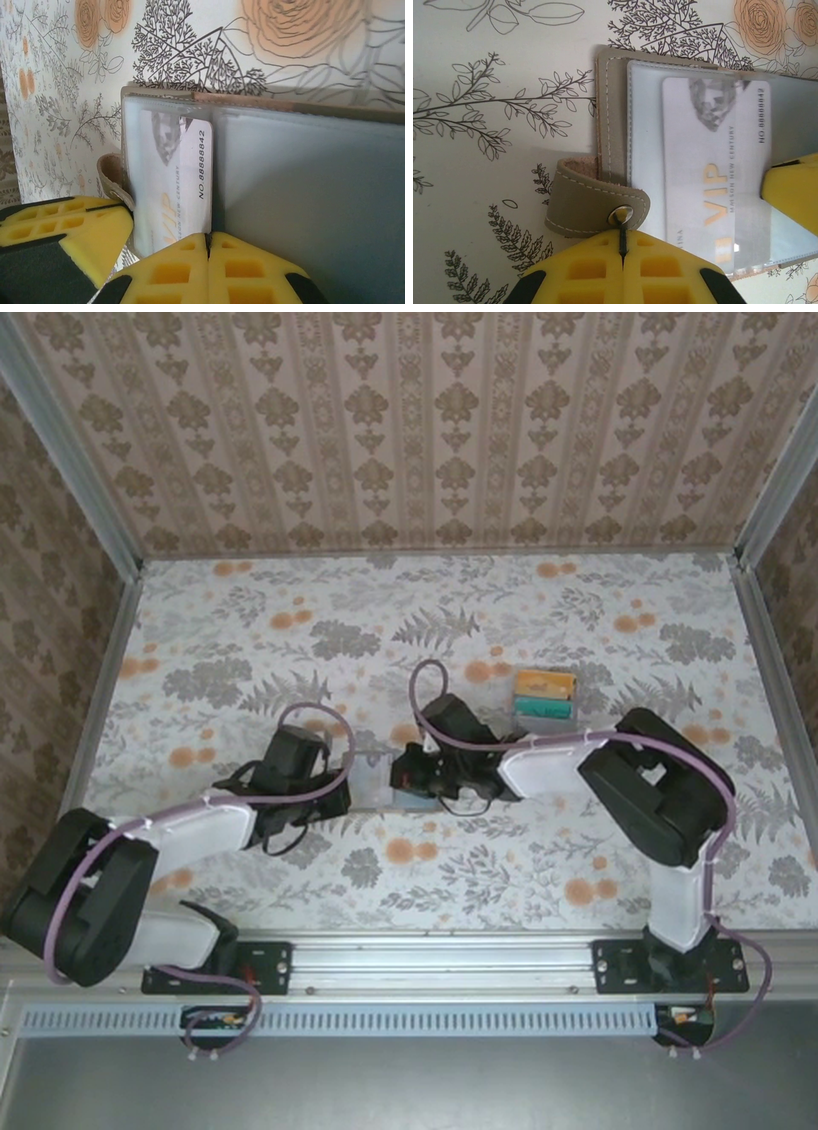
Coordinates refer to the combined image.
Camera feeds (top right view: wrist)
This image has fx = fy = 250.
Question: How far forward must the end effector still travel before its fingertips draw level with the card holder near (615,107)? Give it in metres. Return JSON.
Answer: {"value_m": 0.024}

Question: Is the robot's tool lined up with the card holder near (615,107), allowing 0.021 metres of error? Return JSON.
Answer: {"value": false}

